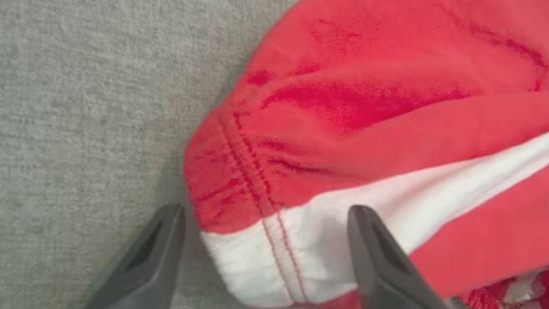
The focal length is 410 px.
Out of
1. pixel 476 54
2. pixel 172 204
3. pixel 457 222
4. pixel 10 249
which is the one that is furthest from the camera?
pixel 476 54

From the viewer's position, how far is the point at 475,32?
16.4 centimetres

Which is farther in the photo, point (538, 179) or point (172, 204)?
point (538, 179)

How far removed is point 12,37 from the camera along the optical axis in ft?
0.30

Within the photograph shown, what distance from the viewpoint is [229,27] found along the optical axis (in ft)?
0.43

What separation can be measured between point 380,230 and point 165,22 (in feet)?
0.27

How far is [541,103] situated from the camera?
16.5 centimetres

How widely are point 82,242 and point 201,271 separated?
0.03 m

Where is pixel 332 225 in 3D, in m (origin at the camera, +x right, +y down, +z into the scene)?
(0.015, 0.019, 0.107)

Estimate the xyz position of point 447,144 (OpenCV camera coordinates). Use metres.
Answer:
(0.055, -0.003, 0.133)

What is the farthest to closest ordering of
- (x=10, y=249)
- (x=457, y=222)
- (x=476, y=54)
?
1. (x=476, y=54)
2. (x=457, y=222)
3. (x=10, y=249)

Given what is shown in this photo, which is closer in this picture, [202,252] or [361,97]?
[202,252]

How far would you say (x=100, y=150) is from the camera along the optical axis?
3.87 inches

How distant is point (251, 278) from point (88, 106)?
0.192 feet

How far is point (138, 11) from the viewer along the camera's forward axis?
113mm

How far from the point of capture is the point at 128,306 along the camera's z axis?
71mm

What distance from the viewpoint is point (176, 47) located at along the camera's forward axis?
0.12 metres

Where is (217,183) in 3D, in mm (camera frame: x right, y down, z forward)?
(-14, 8, 102)

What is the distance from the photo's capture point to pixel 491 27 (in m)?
0.17

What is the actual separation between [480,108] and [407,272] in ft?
0.29

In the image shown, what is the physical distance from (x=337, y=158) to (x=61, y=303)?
78 mm

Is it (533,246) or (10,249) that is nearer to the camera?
(10,249)

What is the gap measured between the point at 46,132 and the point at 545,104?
175mm
